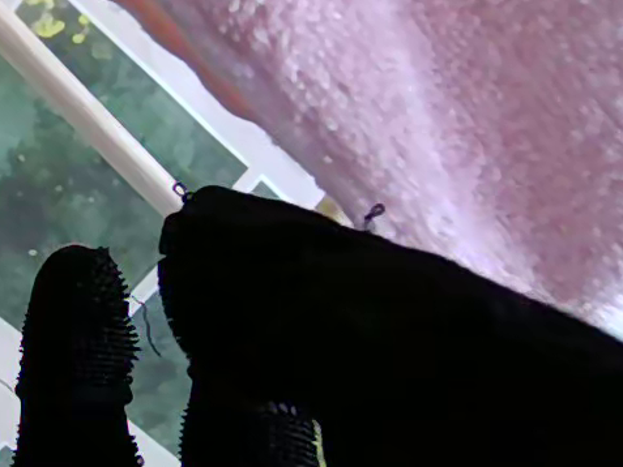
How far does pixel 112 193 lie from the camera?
51.9 cm

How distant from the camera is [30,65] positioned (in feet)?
0.941

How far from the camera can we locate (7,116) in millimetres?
479

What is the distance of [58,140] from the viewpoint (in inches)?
19.52

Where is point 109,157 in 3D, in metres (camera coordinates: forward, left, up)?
(0.313, 0.089, 0.035)

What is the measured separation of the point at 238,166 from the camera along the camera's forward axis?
563mm

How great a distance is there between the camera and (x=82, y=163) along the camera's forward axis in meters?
0.506

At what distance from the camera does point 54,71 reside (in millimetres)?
292

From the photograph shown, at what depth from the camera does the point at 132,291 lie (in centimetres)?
54.5

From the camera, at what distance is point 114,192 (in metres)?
0.520
